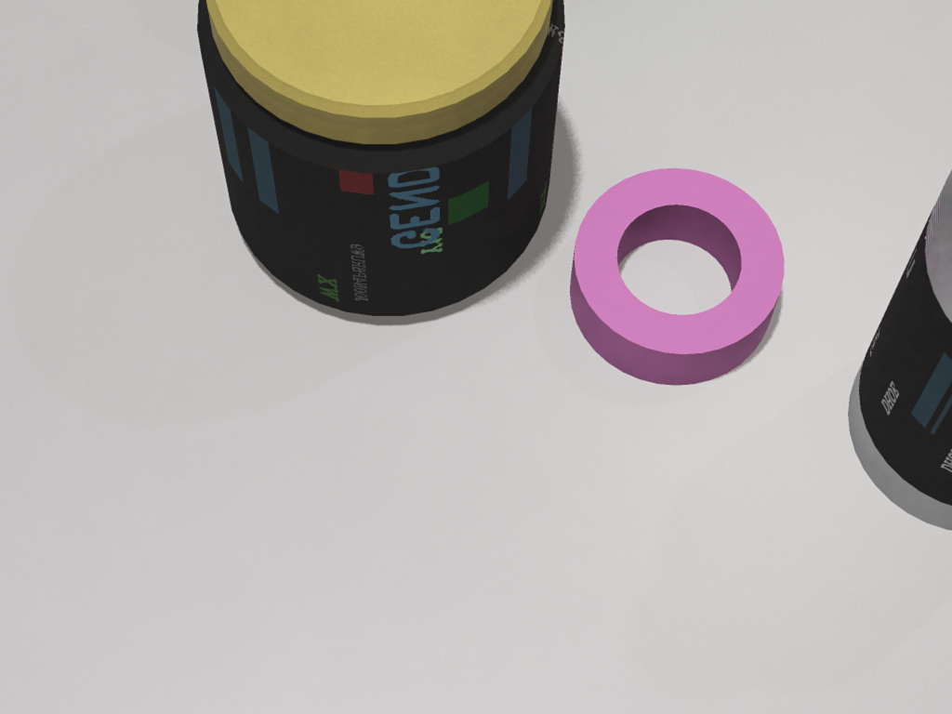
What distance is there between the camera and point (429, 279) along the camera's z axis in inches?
19.37

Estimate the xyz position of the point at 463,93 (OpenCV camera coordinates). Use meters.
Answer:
(-0.003, -0.058, 0.429)

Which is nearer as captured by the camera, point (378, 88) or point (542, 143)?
point (378, 88)

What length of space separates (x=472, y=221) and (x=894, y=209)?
12.8cm

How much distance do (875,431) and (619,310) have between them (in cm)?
7.0

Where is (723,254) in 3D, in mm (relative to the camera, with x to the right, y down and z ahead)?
(65, -27, 517)

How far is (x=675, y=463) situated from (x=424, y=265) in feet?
0.268

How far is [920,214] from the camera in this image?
0.530 metres

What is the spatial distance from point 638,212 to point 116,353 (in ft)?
0.460

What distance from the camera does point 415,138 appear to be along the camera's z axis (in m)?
0.436

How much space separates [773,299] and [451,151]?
0.103 metres

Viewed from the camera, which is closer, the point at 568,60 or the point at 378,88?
the point at 378,88

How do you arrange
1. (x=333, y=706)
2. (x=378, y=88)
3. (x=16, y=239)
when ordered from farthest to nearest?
1. (x=16, y=239)
2. (x=333, y=706)
3. (x=378, y=88)

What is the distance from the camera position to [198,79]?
1.787 ft

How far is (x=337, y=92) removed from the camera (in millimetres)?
427

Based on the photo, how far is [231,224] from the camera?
525 millimetres

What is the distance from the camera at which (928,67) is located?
1.806ft

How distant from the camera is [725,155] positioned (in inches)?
21.14

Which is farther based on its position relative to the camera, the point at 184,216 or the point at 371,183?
the point at 184,216

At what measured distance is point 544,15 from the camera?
43.9 centimetres

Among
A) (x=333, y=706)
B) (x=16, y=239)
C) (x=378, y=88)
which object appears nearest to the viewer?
(x=378, y=88)

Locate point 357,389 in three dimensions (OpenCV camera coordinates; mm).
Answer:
(-31, 8, 505)

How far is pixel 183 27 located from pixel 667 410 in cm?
17.6
